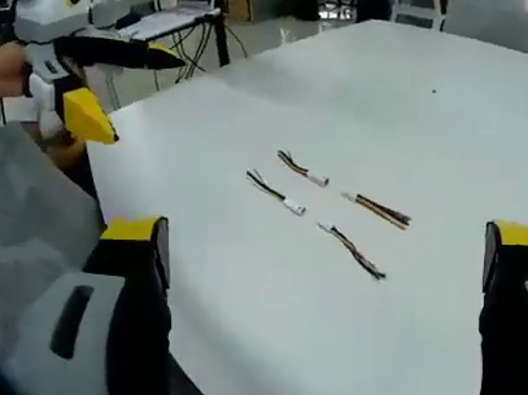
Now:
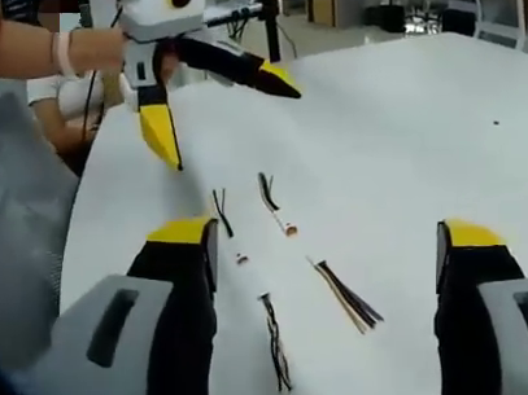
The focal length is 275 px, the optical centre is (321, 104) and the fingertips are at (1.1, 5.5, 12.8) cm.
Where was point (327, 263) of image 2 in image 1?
[361, 195]
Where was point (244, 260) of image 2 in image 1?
[304, 210]
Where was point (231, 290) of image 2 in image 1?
[305, 233]
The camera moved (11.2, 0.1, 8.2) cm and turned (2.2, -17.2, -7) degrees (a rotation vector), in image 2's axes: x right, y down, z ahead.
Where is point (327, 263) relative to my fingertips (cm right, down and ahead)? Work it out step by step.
Same point in image 1: (361, 195)
Lens distortion: noticeable, but triangulation still works here
Corrected for the turn = (361, 195) rotated by (-2.2, 17.2, 7) degrees = (439, 226)
Disparity in x = 439 - 327 = 112 px
Pixels from centre = 439 - 321 = 118 px
Depth = (focal length · move right - pixels from centre · move ahead) / disparity = (275 · 11.2 - 118 · 8.2) / 112 = (3080 - 967.6) / 112 = 2112.4 / 112 = 18.9 cm
Right of the camera ≈ 0.5 cm
Down from the camera ≈ 12.5 cm
Offset = (right, down, depth) - fingertips = (0.5, 12.5, 18.9) - (1.1, 5.5, 12.8) = (-0.6, 7.0, 6.1) cm
Between the fingers? no
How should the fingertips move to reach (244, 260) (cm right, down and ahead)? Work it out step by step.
Same point in image 1: (304, 210)
Lens distortion: too large to triangulate
Depth by eye ≈ 19.2 cm
Right of the camera ≈ -6.3 cm
Down from the camera ≈ 12.8 cm
Offset = (right, down, depth) - fingertips = (-6.3, 12.8, 19.2) - (1.1, 5.5, 12.8) = (-7.4, 7.3, 6.4) cm
Between the fingers? no
